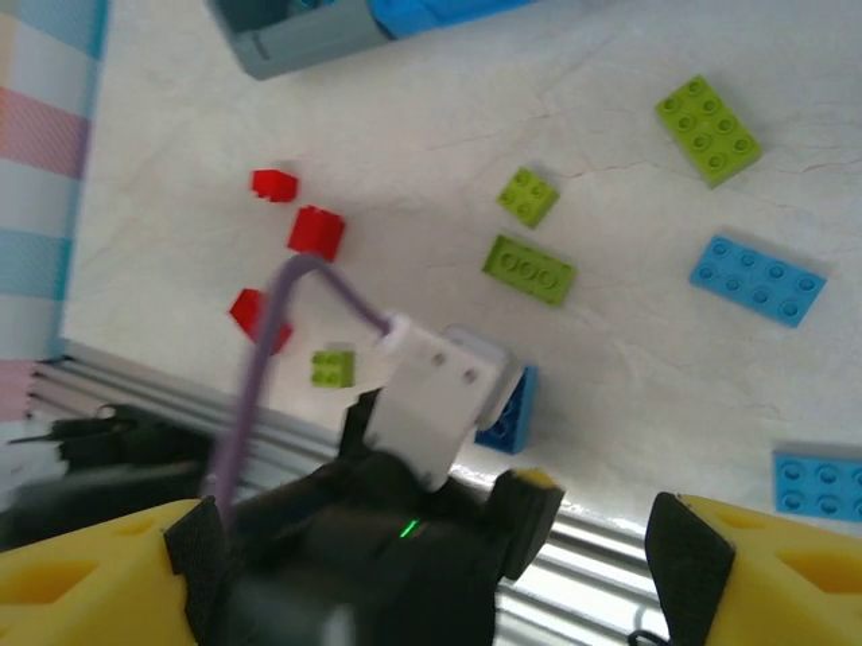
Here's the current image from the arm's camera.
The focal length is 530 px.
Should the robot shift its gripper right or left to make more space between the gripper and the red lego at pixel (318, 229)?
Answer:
Right
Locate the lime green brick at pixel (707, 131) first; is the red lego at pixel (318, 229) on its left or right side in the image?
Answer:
Left
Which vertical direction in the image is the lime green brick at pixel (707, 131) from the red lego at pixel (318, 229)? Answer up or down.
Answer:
Up
